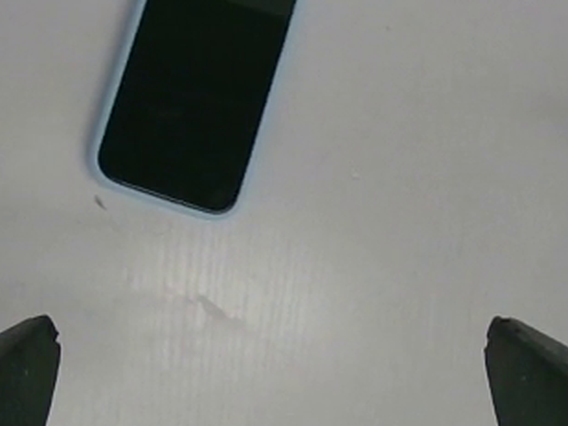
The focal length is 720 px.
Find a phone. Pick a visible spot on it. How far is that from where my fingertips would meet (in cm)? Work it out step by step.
Where the fingertips would meet: at (269, 333), depth ~ 14.9 cm
Phone: at (197, 63), depth ~ 33.8 cm
Forward = object depth - fingertip depth = 33.8 - 14.9 = 18.9 cm
Right of the fingertips ~ -3.6 cm
Down from the fingertips ~ -10.5 cm
Straight-line distance = sqrt(forward**2 + right**2 + down**2) = sqrt(18.9**2 + (-3.6)**2 + (-10.5)**2) = 21.9 cm
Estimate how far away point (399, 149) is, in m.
0.389
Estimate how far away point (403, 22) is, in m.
0.387
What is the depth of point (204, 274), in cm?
35.2
